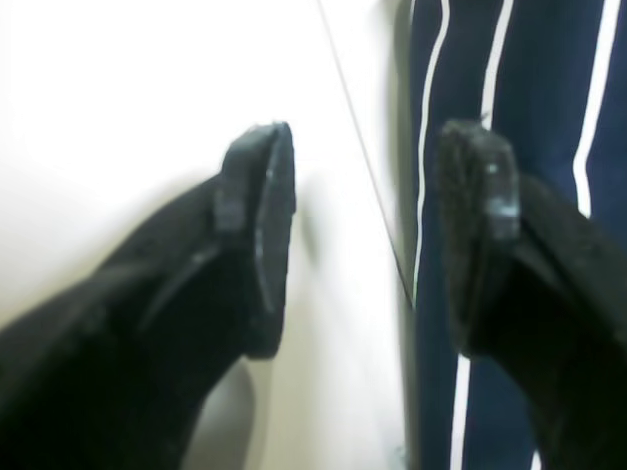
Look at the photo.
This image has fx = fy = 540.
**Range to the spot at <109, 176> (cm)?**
15.3 centimeters

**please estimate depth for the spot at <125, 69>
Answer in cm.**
15.5 centimeters

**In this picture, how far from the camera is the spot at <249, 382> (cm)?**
16.5 centimeters

